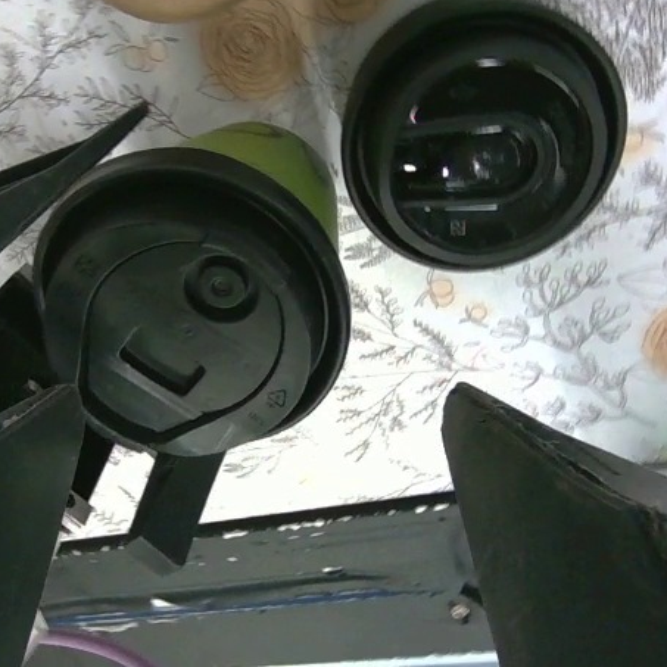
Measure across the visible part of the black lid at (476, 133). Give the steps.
Actual size ≈ 8.5 cm
Edges: (354, 86), (607, 183)
Apparent size = √((607 − 354)² + (183 − 86)²) = 271 px
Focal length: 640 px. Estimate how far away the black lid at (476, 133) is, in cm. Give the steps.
Depth = focal length × actual size ÷ apparent size = 640 × 8.5 ÷ 271 = 20.1 cm
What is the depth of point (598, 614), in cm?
8.1
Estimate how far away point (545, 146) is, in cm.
19.2
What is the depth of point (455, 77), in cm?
18.6
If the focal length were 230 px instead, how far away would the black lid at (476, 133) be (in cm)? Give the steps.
Depth = focal length × actual size ÷ apparent size = 230 × 8.5 ÷ 271 = 7.2 cm
